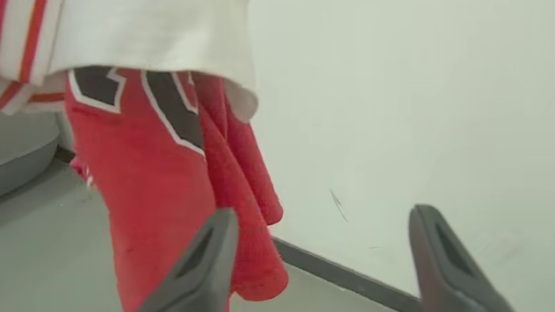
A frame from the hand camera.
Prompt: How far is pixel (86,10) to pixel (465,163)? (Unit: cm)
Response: approx. 43.6 centimetres

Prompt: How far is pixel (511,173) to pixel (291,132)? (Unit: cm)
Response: approx. 28.5 centimetres

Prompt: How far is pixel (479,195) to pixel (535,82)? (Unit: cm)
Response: approx. 13.7 centimetres

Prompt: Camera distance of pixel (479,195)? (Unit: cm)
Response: approx. 48.3 centimetres

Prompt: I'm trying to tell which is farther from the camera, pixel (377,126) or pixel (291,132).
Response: pixel (291,132)

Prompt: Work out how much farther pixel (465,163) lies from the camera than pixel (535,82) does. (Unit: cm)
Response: approx. 6.8 centimetres

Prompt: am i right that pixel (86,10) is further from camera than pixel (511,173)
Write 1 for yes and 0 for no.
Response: 0

